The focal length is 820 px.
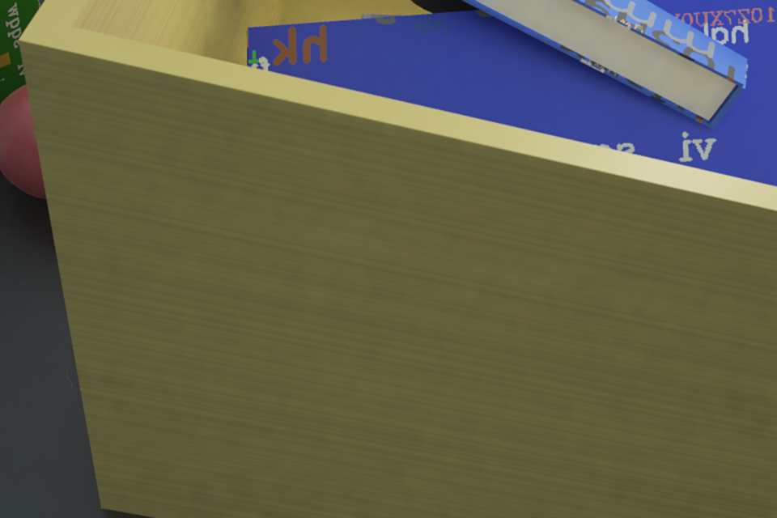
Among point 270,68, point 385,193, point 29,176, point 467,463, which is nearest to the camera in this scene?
point 385,193

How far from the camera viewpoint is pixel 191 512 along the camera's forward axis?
1.021 feet

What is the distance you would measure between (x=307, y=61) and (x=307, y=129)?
0.128 meters

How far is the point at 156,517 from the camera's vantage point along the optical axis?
0.318m

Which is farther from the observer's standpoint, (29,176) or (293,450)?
(29,176)

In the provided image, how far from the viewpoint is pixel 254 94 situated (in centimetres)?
15.4

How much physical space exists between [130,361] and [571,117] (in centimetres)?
15.5

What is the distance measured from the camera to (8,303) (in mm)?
364

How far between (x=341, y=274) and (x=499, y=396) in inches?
2.49

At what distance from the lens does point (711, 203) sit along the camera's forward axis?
0.163 meters

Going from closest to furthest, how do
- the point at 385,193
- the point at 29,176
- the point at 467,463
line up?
the point at 385,193 → the point at 467,463 → the point at 29,176

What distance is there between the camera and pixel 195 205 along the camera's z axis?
17.9 centimetres

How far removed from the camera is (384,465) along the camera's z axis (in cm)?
26.5

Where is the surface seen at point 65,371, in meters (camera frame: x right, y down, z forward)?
(-0.137, 0.048, 0.349)

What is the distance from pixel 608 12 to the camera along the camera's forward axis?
0.250 meters

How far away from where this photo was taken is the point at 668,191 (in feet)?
0.530

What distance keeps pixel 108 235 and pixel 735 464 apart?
7.32 inches

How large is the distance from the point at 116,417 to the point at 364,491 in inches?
3.38

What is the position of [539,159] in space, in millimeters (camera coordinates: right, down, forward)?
(29, -19, 159)

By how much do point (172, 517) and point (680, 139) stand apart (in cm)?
23.0

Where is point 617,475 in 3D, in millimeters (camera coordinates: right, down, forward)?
(71, 67, 253)

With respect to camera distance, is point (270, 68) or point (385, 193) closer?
point (385, 193)

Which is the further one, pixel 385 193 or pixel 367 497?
pixel 367 497
